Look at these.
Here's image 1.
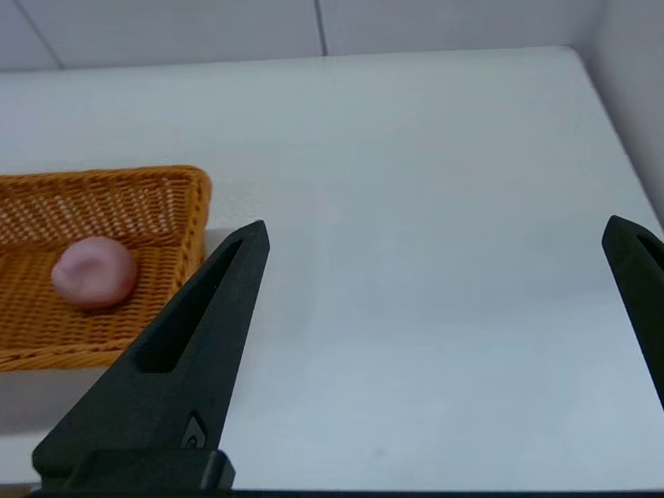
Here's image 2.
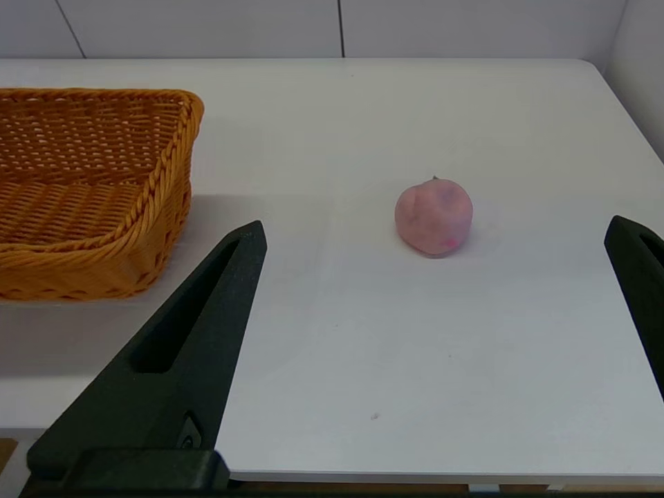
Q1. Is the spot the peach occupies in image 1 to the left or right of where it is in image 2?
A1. left

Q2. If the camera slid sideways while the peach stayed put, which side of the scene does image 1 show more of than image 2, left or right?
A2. right

